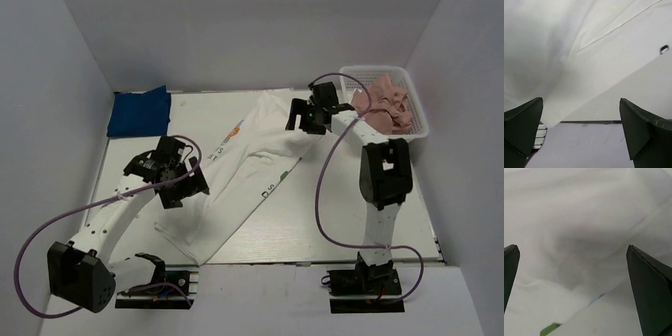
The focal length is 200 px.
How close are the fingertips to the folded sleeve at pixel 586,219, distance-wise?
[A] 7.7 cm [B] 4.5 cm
A
